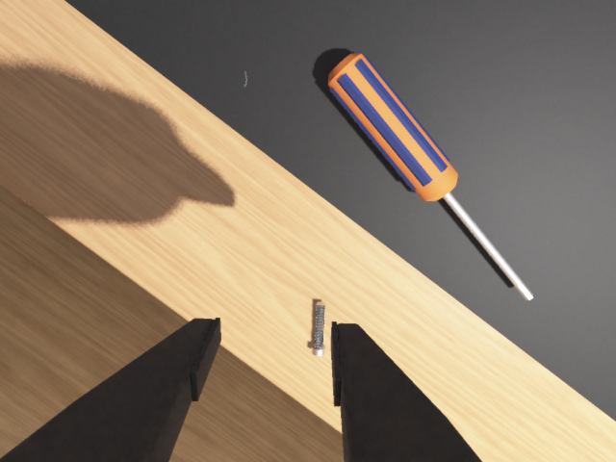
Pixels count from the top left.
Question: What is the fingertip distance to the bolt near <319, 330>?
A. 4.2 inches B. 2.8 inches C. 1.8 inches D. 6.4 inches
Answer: A

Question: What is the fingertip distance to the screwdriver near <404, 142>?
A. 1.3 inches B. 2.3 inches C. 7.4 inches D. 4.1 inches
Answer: D

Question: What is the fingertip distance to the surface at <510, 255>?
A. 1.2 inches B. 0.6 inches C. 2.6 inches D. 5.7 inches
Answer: D

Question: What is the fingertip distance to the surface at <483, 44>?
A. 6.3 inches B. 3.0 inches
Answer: A

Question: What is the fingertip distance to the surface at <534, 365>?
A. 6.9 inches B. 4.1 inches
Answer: A

